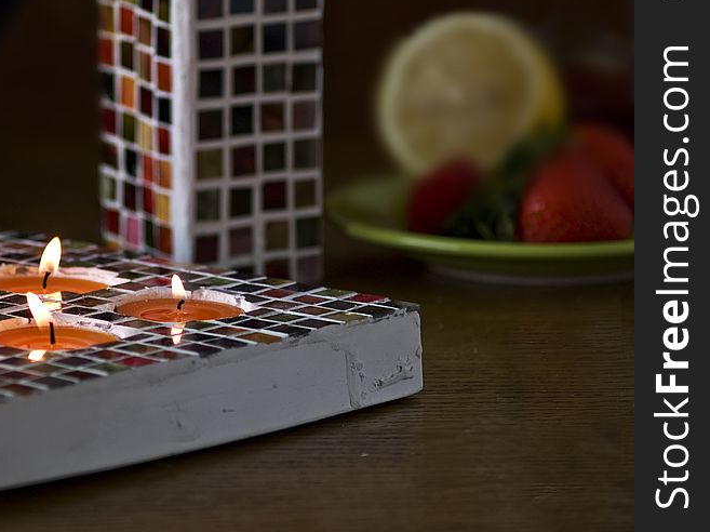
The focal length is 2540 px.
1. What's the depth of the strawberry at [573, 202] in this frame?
It's roughly 82.3 centimetres from the lens.
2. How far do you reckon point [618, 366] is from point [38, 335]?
Somewhere around 17.5 centimetres.
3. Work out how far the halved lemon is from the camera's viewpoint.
Somewhere near 93.1 centimetres.
